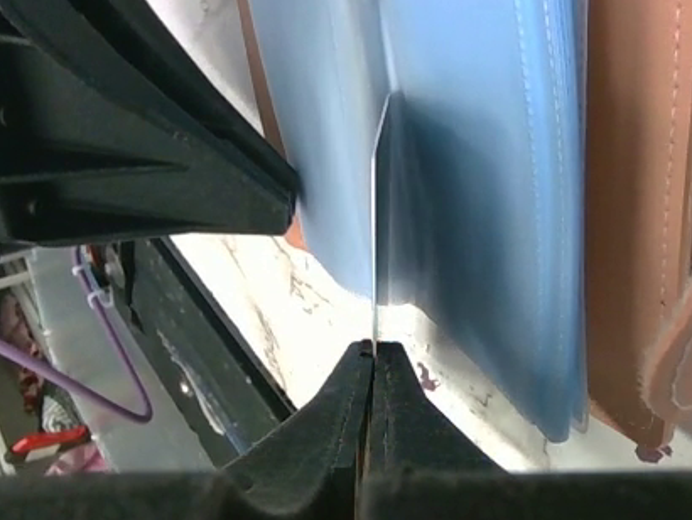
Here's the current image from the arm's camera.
Input: Distance of the point at (578, 304) from the lens?
Output: 4.5 inches
Input: Between the point at (365, 41) and the point at (262, 211), which is nearer the lens?
Output: the point at (365, 41)
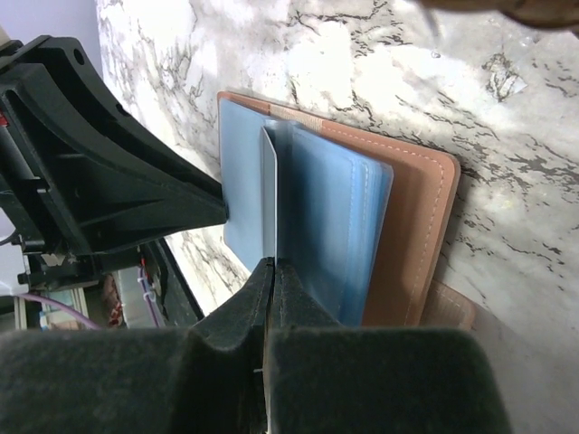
Input: Distance of the point at (248, 414) from the lens?
Output: 2.5 inches
Input: Between the point at (164, 222) and the point at (195, 354), which is nearer the lens?
Output: the point at (195, 354)
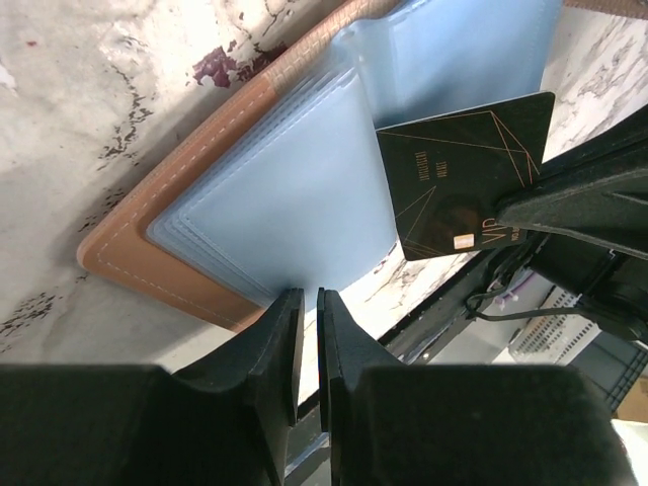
Input: Distance of the point at (92, 89) from the lens?
Output: 3.0 inches
Input: Between the point at (224, 145) and the point at (418, 106), which is nearer the lens?
Output: the point at (224, 145)
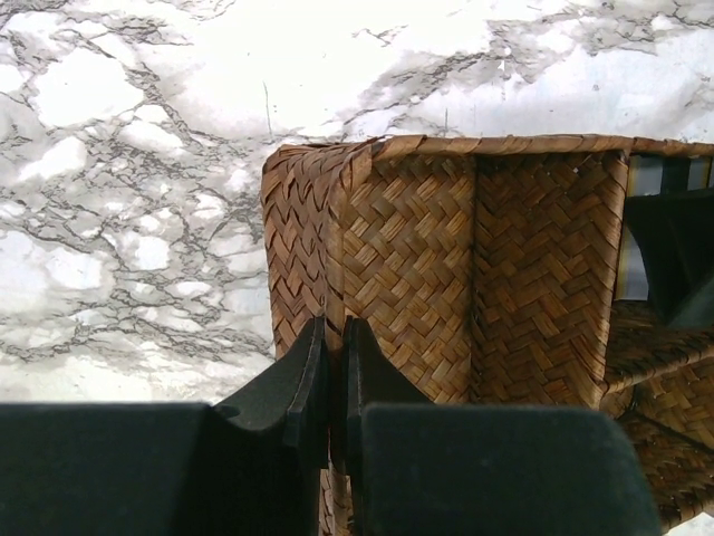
Input: Distance of the point at (42, 518) from the lens?
Output: 1.1 inches
